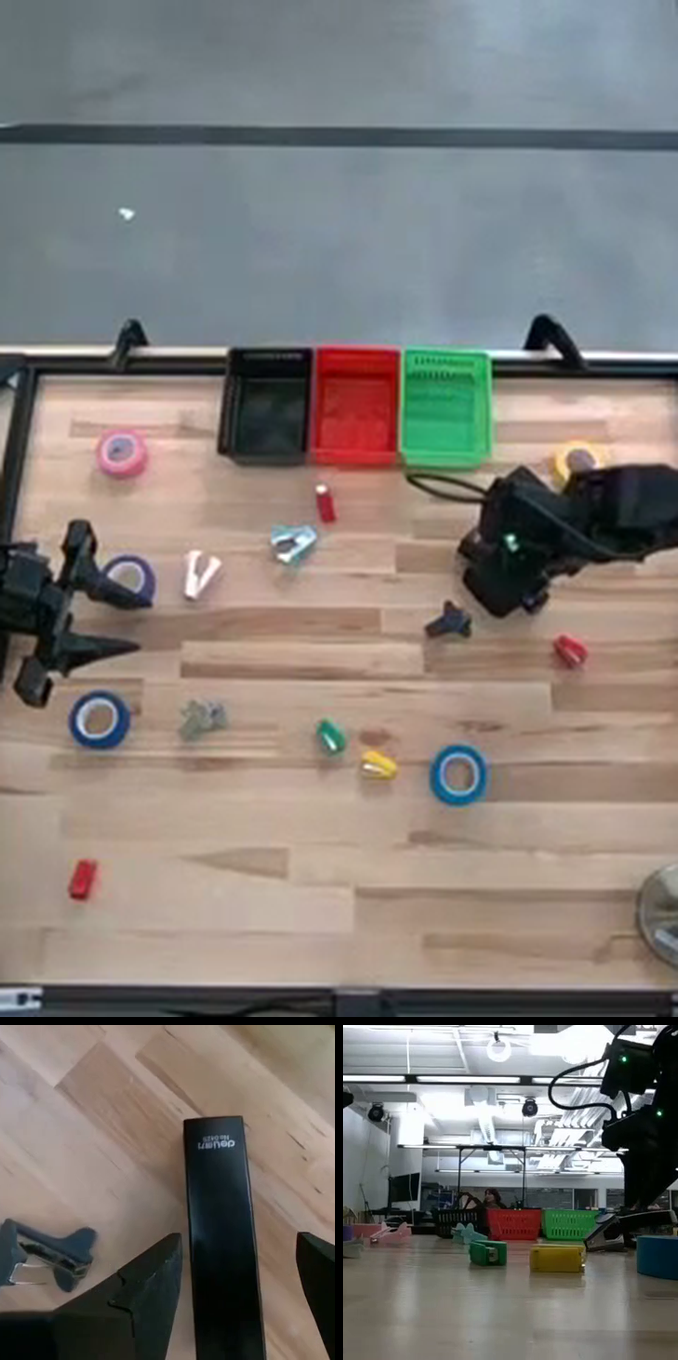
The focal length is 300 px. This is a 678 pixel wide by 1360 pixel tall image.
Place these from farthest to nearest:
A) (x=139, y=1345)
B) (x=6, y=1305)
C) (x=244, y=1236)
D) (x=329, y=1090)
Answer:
(x=6, y=1305)
(x=329, y=1090)
(x=244, y=1236)
(x=139, y=1345)

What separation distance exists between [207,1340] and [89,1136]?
0.123 m

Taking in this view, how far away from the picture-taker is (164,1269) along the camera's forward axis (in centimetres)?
8.1

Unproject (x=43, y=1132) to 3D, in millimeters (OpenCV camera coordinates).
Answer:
(-69, -34, 183)

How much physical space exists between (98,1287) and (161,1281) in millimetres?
16

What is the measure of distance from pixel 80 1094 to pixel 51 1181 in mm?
52

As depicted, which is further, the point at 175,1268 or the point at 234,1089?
the point at 234,1089

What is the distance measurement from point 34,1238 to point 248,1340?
0.406 feet

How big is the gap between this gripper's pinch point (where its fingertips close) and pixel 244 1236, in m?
0.017

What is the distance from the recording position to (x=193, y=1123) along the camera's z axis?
132 mm

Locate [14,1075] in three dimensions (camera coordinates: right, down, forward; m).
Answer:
(-0.086, -0.067, 0.187)

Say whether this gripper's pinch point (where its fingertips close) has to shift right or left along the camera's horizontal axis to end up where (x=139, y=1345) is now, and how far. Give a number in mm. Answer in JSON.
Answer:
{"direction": "left", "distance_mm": 33}

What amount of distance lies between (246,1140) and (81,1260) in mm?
111

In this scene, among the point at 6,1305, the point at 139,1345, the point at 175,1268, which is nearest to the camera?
the point at 139,1345

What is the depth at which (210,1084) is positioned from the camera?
0.557 ft

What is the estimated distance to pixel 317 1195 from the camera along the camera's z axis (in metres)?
0.158

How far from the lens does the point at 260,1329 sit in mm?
118

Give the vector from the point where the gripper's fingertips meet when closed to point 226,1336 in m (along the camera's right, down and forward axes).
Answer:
(-0.003, 0.040, 0.015)

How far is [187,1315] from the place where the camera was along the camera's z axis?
0.546 ft

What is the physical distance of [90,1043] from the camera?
181 millimetres

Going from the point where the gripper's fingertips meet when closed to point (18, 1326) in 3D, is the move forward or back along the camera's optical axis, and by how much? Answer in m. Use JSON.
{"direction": "back", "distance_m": 0.067}

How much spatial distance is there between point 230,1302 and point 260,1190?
2.67 inches

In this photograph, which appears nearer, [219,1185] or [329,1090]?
[219,1185]

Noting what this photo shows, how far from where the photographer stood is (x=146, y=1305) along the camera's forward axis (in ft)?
0.225

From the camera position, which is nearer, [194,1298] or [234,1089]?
[194,1298]

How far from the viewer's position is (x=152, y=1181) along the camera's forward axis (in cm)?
17.3

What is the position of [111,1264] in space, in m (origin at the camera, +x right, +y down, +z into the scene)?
(-0.030, 0.040, 0.174)
